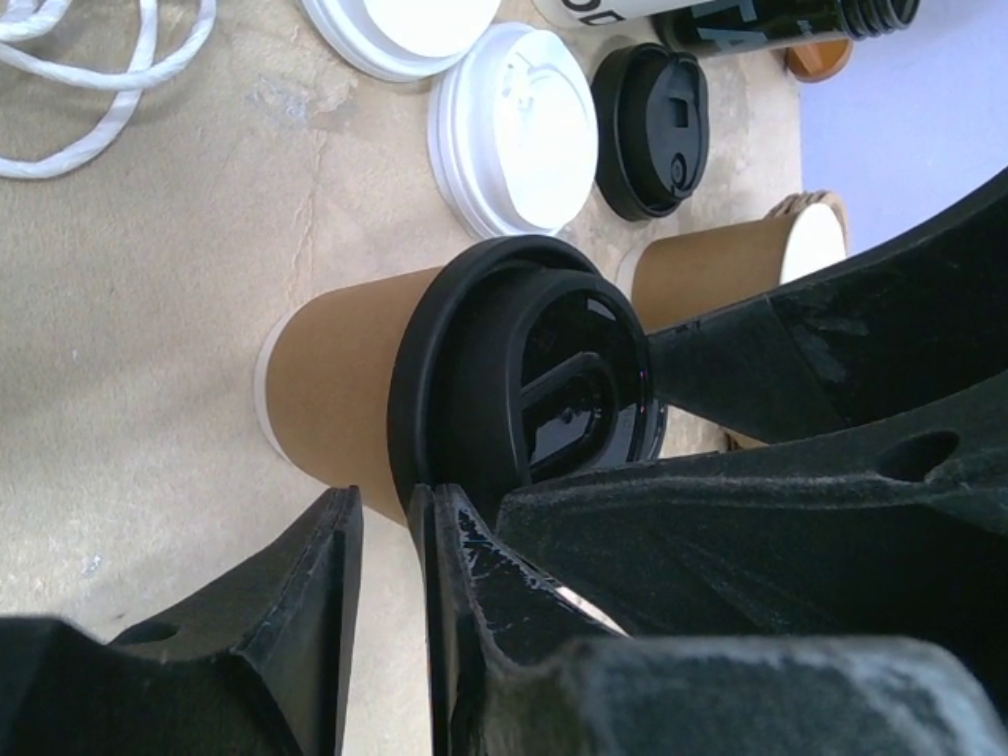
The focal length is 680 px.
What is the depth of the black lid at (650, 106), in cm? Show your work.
Physical span: about 8.5 cm
Edge pixels: (647, 44), (656, 216)
Apparent span = sqrt((656 - 647)^2 + (216 - 44)^2) = 172 px
Depth = focal length * physical span / apparent span = 680 * 8.5 / 172 = 33.6 cm
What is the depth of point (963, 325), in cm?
14.4
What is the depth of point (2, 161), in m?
0.163
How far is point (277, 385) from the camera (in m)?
0.207
